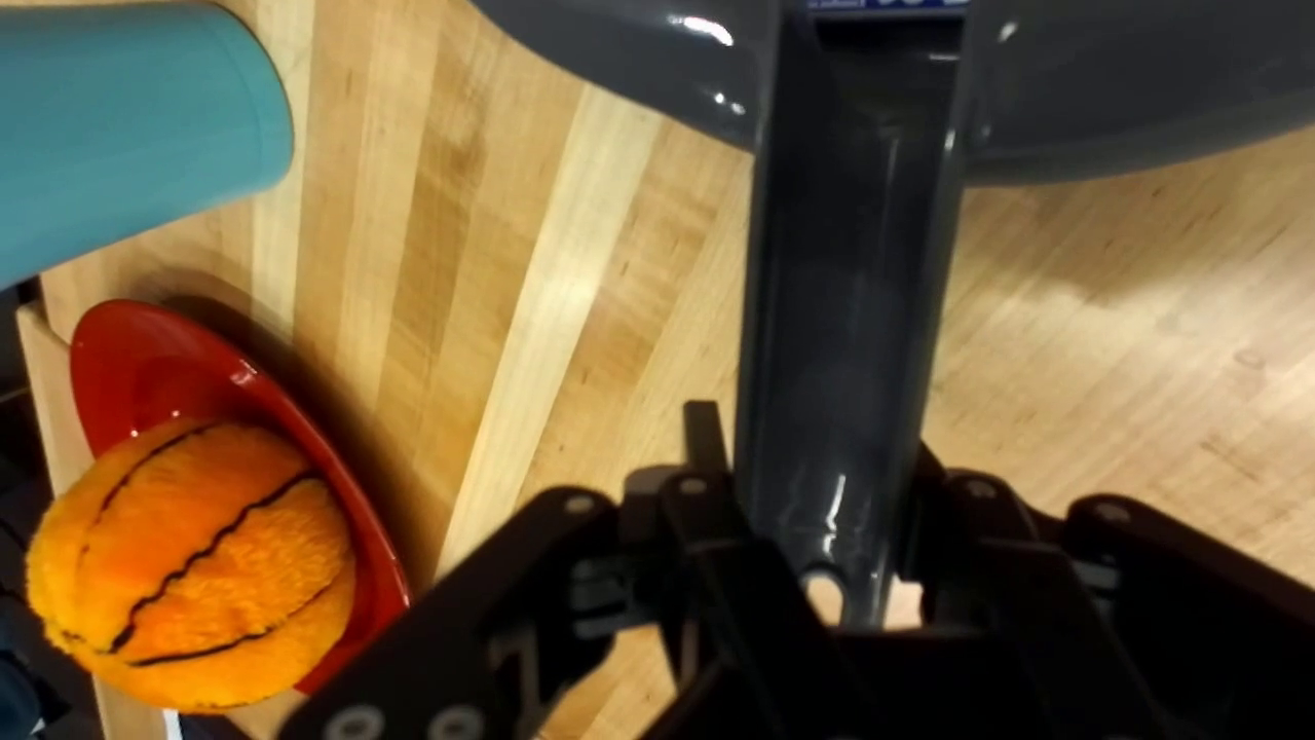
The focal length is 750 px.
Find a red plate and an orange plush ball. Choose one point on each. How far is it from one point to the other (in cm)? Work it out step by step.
Red plate: pixel (157, 371), depth ≈ 39.7 cm
Orange plush ball: pixel (193, 566), depth ≈ 31.0 cm
Gap in the image plane ≈ 10.8 cm
Depth gap = 39.7 - 31.0 = 8.7 cm
Total distance = sqrt(gap in the image plane^2 + depth gap^2) = sqrt(10.8^2 + 8.7^2) = 13.9 cm
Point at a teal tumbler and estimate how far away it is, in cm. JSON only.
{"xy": [144, 104], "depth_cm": 24.1}
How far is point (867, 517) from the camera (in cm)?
14.8
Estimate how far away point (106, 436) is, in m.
0.45
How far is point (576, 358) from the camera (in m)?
0.27
